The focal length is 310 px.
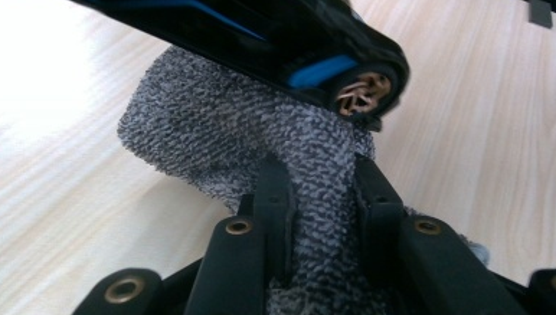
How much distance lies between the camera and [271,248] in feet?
0.24

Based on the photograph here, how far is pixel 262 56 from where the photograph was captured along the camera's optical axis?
0.07 metres

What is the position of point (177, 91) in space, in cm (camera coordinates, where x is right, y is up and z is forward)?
(-3.2, 2.1, 10.0)

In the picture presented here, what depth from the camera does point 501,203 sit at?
180mm

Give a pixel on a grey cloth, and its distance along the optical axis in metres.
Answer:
(218,137), 0.101 metres

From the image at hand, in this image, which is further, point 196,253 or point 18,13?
point 18,13

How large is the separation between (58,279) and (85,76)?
0.394 ft

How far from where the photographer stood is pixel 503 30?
280 mm

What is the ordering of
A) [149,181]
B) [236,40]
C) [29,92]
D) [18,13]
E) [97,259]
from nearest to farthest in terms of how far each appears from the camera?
[236,40] → [97,259] → [149,181] → [29,92] → [18,13]

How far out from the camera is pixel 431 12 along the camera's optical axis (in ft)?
0.92

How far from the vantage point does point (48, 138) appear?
16.7cm

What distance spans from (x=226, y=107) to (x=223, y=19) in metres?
0.03

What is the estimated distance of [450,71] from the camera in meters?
0.24

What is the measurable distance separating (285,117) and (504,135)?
194mm

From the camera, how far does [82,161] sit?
163mm

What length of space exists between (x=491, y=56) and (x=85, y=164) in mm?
307

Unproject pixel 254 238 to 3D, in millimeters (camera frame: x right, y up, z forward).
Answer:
(-5, -17, 67)

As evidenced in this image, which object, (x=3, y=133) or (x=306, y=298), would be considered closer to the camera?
(x=306, y=298)
